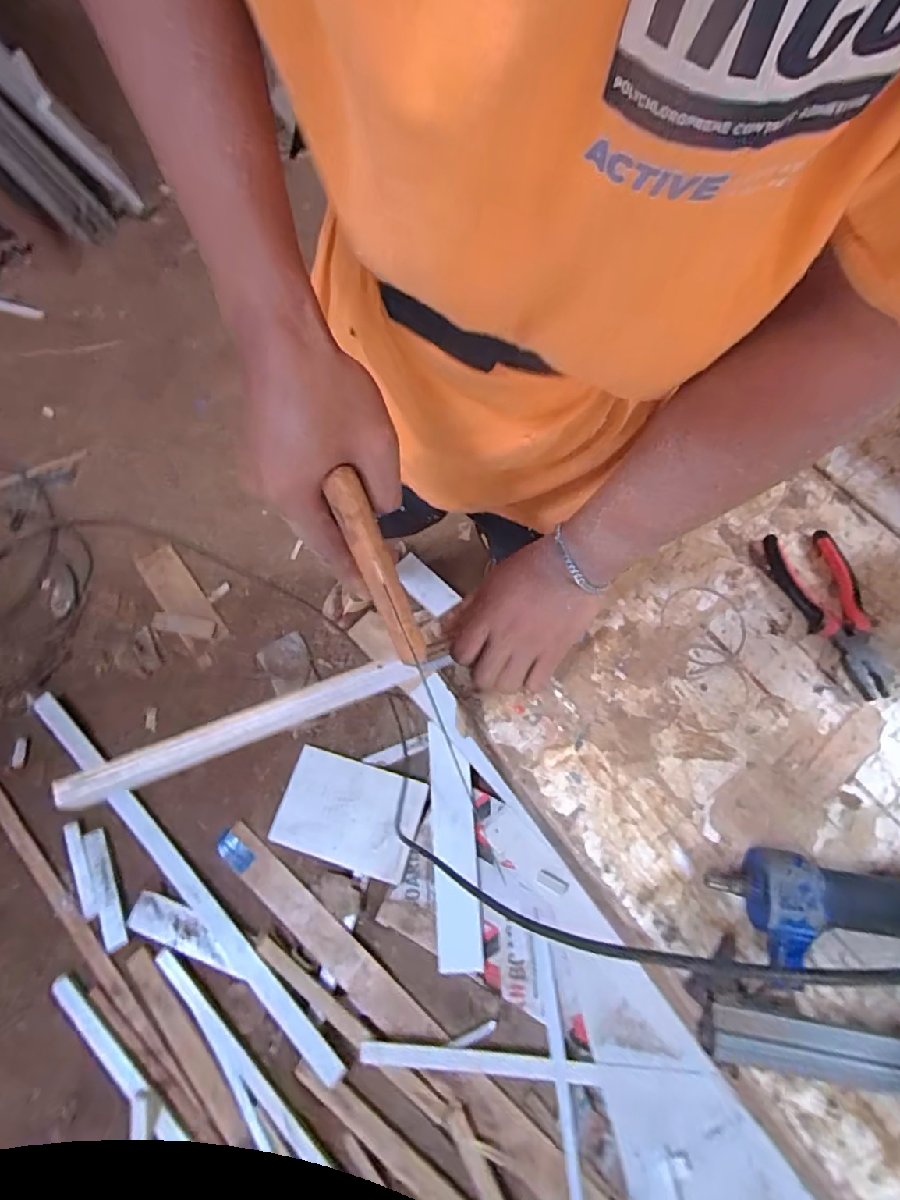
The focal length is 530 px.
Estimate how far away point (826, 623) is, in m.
0.469
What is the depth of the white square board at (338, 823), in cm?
112.0
